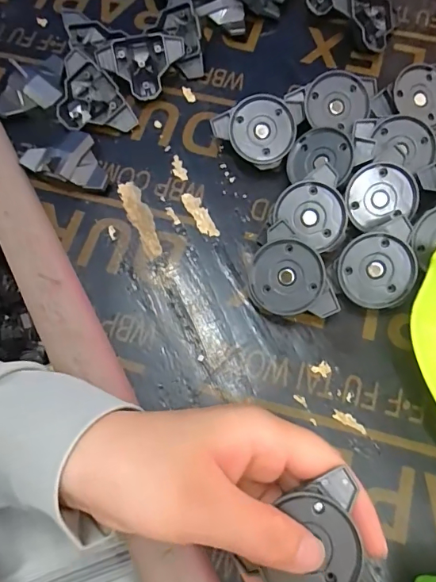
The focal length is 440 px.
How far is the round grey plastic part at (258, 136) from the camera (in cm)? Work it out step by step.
Endpoints: (217, 115), (279, 164)
Physical size: about 5.1 cm
Size in pixels = sqrt((279 - 217)^2 + (164 - 115)^2) = 79 px
Distance = focal length * physical size / size in pixels = 440 * 5.1 / 79 = 28.4 cm
